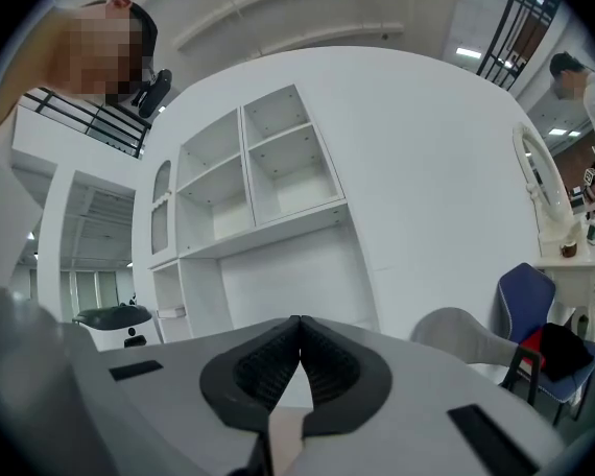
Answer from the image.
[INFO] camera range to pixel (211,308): 66.3 cm
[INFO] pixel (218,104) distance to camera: 103.9 cm
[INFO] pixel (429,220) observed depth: 55.4 cm
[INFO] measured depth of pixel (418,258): 55.2 cm
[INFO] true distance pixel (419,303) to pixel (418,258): 18.9 cm
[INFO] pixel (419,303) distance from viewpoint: 52.5 cm
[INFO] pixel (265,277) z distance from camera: 72.4 cm
